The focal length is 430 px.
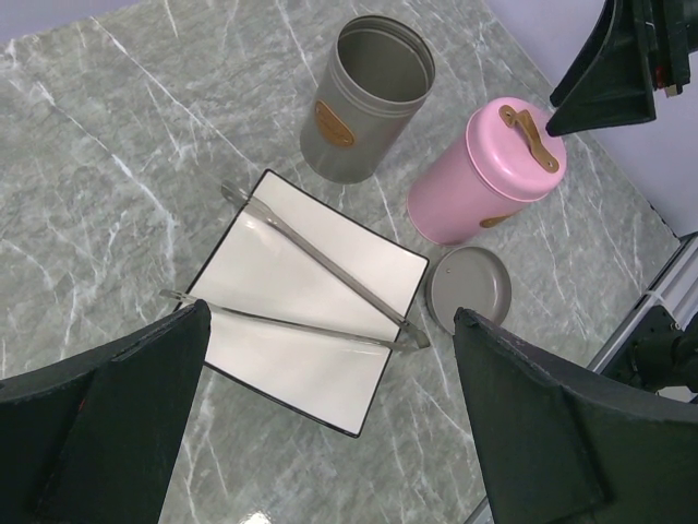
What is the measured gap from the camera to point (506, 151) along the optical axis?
15.76 inches

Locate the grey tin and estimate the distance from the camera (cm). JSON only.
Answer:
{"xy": [349, 131], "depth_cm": 43.1}

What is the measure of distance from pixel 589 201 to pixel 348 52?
17.69 inches

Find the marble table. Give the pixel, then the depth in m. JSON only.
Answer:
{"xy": [87, 197], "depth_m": 0.429}

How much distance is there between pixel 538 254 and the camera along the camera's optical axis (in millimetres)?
590

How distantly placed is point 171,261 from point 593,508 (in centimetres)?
43.1

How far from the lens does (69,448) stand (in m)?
0.076

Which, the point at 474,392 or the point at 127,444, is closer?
the point at 127,444

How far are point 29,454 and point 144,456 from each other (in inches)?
1.59

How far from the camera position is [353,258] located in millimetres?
485

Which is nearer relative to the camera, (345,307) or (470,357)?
(470,357)

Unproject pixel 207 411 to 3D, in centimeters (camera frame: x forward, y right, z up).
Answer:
(40.5, -13.3, -13.9)

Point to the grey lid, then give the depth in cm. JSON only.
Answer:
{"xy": [469, 286], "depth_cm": 53.0}

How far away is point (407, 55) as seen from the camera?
440 mm

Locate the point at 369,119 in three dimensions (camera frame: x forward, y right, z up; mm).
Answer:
(409, 21, 139)

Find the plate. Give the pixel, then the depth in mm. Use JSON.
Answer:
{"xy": [316, 360], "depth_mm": 437}

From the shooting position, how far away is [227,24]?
545 millimetres

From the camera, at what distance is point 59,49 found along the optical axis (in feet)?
1.528

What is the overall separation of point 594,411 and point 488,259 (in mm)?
477

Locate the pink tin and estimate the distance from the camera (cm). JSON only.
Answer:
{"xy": [480, 186], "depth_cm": 42.1}

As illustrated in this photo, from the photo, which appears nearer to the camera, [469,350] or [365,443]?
[469,350]

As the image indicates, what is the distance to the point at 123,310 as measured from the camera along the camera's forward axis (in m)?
0.409
